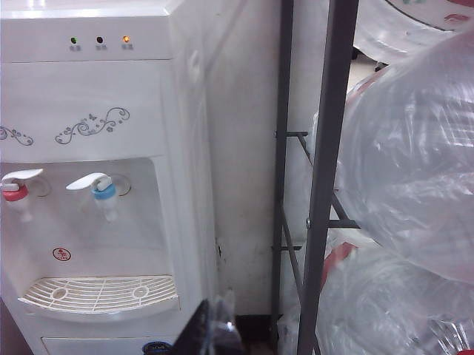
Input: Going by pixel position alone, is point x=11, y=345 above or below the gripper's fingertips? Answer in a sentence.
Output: Point x=11, y=345 appears below the gripper's fingertips in the picture.
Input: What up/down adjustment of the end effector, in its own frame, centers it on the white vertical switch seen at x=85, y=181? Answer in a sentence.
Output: It's 11.2 centimeters down in the gripper's frame.
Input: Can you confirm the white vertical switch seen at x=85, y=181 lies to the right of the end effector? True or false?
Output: False.
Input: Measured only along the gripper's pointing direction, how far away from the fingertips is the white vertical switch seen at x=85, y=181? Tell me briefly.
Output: Approximately 24.0 centimeters.
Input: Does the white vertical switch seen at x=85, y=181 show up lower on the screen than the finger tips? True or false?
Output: False.
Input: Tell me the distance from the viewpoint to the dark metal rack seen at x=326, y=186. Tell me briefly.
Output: 35.1 centimeters or so.
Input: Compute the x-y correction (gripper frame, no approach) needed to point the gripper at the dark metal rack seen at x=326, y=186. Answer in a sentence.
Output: Go 9.3 centimeters right and 11.0 centimeters down.
